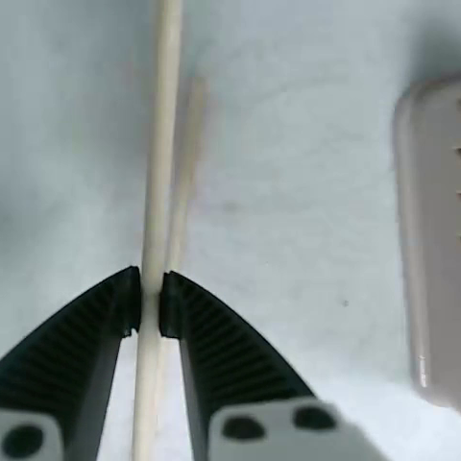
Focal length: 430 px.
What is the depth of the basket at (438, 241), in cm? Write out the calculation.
Actual size: about 14.0 cm
Edge pixels: (432, 81), (432, 402)
Size in the image = 402 - 81 = 321 px
Distance = focal length * actual size / size in the image = 430 * 14.0 / 321 = 18.8 cm
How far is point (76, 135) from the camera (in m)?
0.164
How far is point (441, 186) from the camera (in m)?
0.168
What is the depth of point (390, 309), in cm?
18.9
